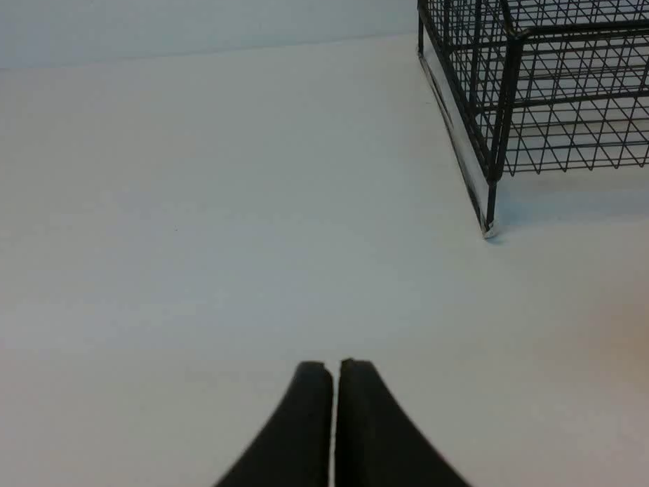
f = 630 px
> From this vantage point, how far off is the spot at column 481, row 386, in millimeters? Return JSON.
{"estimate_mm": 276}
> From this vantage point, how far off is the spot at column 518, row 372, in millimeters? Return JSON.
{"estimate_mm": 280}
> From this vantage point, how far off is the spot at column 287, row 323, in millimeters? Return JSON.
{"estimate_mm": 308}
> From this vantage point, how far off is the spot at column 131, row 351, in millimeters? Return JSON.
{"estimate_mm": 300}
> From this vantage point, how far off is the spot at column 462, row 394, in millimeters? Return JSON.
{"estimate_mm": 273}
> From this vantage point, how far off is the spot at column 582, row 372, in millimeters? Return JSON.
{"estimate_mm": 279}
